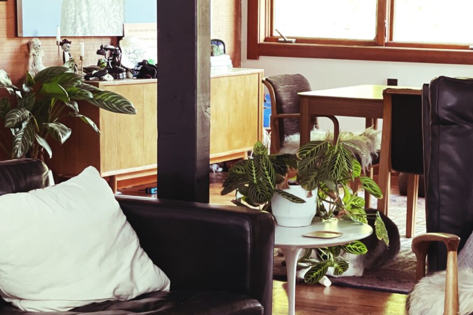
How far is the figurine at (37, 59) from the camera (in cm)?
815.4
